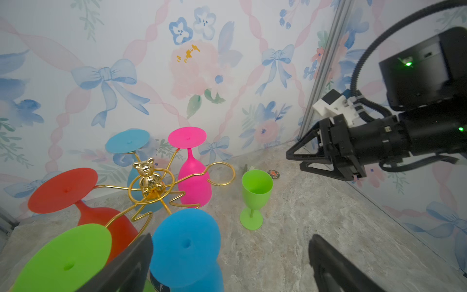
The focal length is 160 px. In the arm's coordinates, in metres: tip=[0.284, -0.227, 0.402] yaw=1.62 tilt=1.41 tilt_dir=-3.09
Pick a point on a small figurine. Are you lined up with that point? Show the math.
Small figurine: pixel (151, 184)
Where the gripper would land if lowered straight down: below the image
Gap right in the image ≈ -0.112 m
Gap up in the image ≈ 0.126 m
Image right, in the arm's axes = (cos(yaw), sin(yaw)) = (cos(1.62), sin(1.62)) = (-0.049, 0.999)
Image up, in the arm's axes = (-sin(yaw), cos(yaw)) = (-0.999, -0.049)
Move = gap right × image right + gap up × image up = -0.112 × (-0.049, 0.999) + 0.126 × (-0.999, -0.049) = (-0.120, -0.118) m
New position = tip + move = (0.284, -0.227) + (-0.120, -0.118) = (0.164, -0.345) m
Distance to move = √((-0.120)² + (-0.118)²) = 0.168 m
Lined up (within 0.02 m)? 0.168 ≥ 0.02, so no
